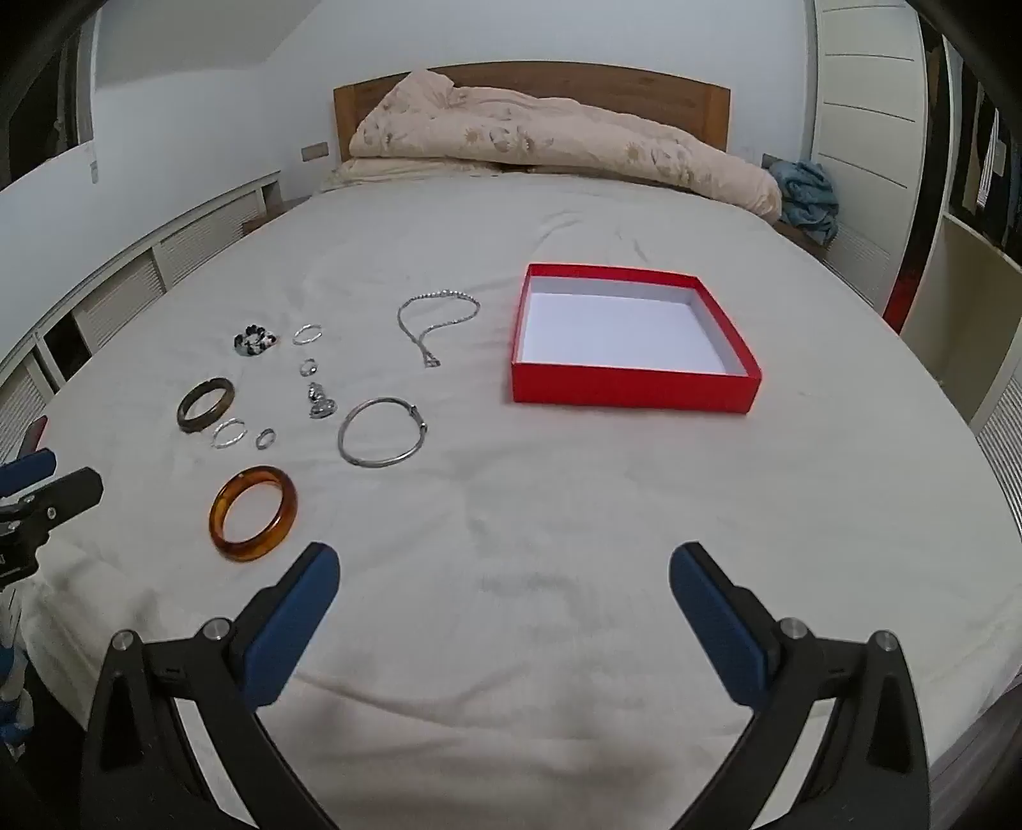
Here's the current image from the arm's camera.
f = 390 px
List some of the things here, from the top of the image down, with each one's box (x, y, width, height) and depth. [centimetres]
- floral blanket: [350, 70, 432, 153]; 116.1 cm
- red box: [511, 264, 250, 149]; 37.1 cm
- dark brown bangle: [176, 377, 59, 57]; 29.4 cm
- amber bangle: [209, 465, 89, 97]; 20.7 cm

